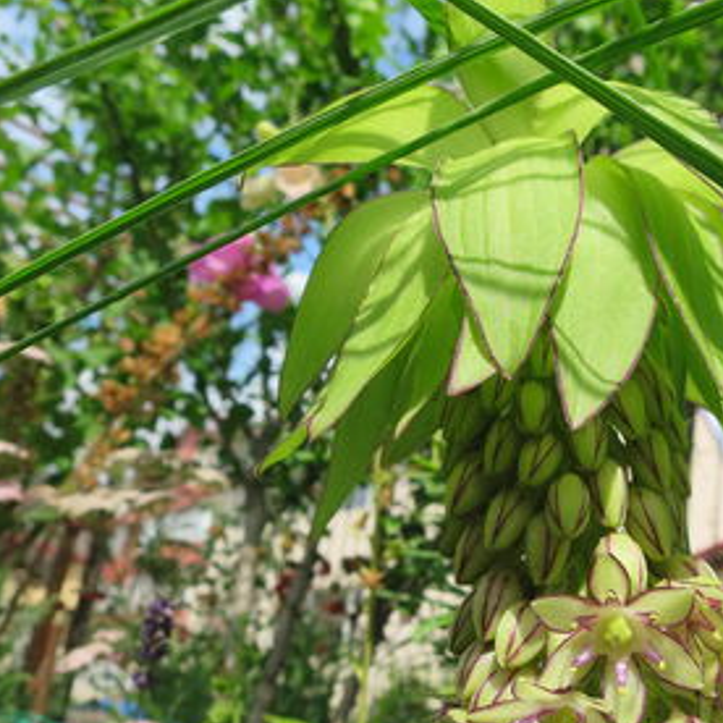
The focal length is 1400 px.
(1) Could you tell me how far apart the surface at column 535, row 223 and the green leaf at column 603, row 294 really are?
Solution: The distance is about 19mm.
(2) the camera and the green leaf at column 603, row 294 more than 600mm apart? Answer yes or no.
Solution: No
(3) Now find how far the surface at column 506, row 231 is from the surface at column 637, row 609.
Solution: Just about 76mm.
(4) Compute the depth of the surface at column 595, row 310 in camera coordinates.
Solution: I'd say 269mm.
(5) Give the depth of the surface at column 535, row 223 relative to the camera.
Solution: The camera is 267mm from the surface at column 535, row 223.
(6) If I'm looking through this camera, how far away is the surface at column 506, row 231?
Solution: 266mm, roughly.
(7) Could you estimate how far the surface at column 637, row 609 is from the camera?
Solution: Approximately 265mm.
